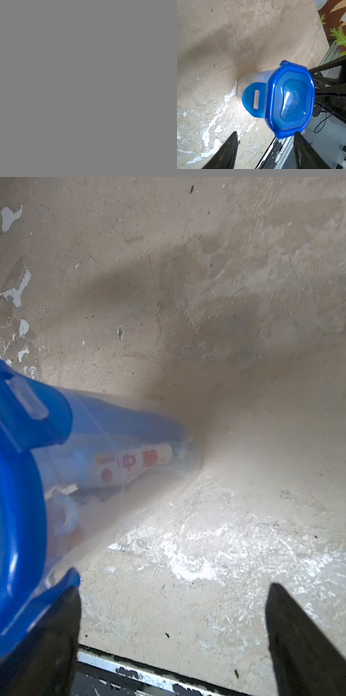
Q: what correction lines the end effector up with the blue clip lid at column 291, row 100? horizontal and vertical
A: 3.1 centimeters to the right and 1.9 centimeters up
